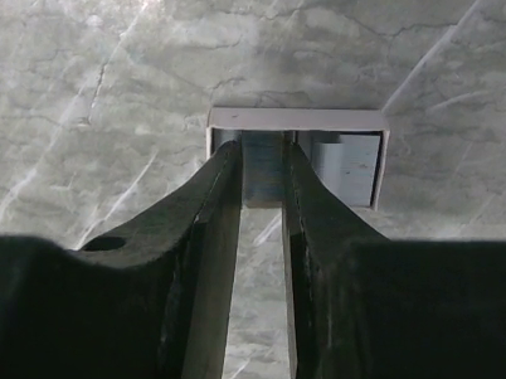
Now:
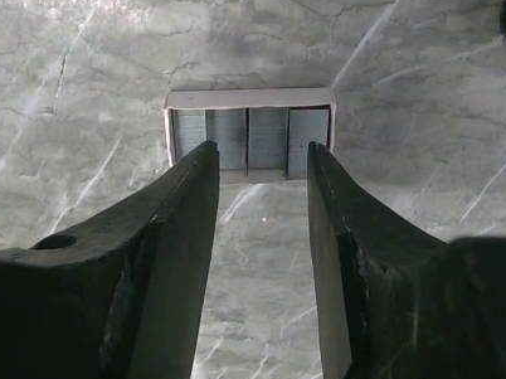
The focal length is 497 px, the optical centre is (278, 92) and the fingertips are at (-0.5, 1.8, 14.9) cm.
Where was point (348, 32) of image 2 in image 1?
[404, 52]
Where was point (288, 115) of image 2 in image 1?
[338, 139]
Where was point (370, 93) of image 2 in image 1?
[423, 118]
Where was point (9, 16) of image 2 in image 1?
[48, 22]
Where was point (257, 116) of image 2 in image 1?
[303, 138]
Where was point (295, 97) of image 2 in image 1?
[343, 119]
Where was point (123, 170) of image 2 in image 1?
[158, 185]
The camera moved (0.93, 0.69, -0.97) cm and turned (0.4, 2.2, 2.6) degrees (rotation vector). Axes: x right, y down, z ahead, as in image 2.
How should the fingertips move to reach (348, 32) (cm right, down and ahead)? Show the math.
In image 1: (404, 52)
Lens distortion: small
With the camera's turn undone = (404, 52) rotated by (-0.4, -2.2, -2.6) degrees = (382, 51)
Shift in x = 382 - 348 = 34 px
Pixels from centre = 382 - 278 = 104 px
Depth = (focal length * move right - pixels from centre * move ahead) / shift = (497 * 0.93 - 104 * (-0.97)) / 34 = (462.21 - (-100.88)) / 34 = 563.09 / 34 = 16.6 cm
Right of the camera = (x - centre x) * depth / focal length = (348 - 278) * 16.6 / 497 = 2.3 cm
Down from the camera = (y - centre y) * depth / focal length = (32 - 92) * 16.6 / 497 = -2.0 cm
Offset = (right, down, depth) - fingertips = (2.3, -2.0, 16.6) - (-0.5, 1.8, 14.9) = (2.8, -3.8, 1.7) cm
Between the fingers? no
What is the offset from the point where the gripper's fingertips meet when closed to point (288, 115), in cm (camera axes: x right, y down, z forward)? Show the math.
In image 1: (338, 139)
Lens distortion: small
With the camera's turn undone = (338, 139) rotated by (-0.4, -2.2, -2.6) degrees = (321, 140)
Shift in x = 321 - 288 = 33 px
Pixels from centre = 321 - 278 = 43 px
Depth = (focal length * move right - pixels from centre * move ahead) / shift = (497 * 0.93 - 43 * (-0.97)) / 33 = (462.21 - (-41.71)) / 33 = 503.92 / 33 = 15.3 cm
Right of the camera = (x - centre x) * depth / focal length = (288 - 278) * 15.3 / 497 = 0.3 cm
Down from the camera = (y - centre y) * depth / focal length = (115 - 92) * 15.3 / 497 = 0.7 cm
Offset = (right, down, depth) - fingertips = (0.3, 0.7, 15.3) - (-0.5, 1.8, 14.9) = (0.8, -1.1, 0.4) cm
Between the fingers? maybe
